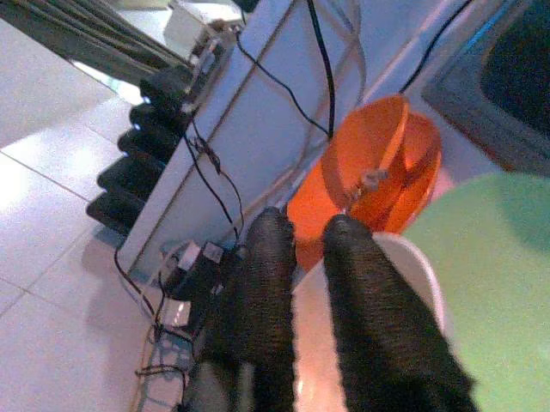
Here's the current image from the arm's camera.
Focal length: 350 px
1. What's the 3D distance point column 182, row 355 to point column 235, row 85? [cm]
54.1 centimetres
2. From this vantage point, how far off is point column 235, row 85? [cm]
51.2 centimetres
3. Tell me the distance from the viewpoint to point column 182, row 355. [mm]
721 millimetres
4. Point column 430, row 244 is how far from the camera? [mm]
265 millimetres
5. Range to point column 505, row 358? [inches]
7.0 inches
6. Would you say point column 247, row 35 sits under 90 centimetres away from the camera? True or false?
True
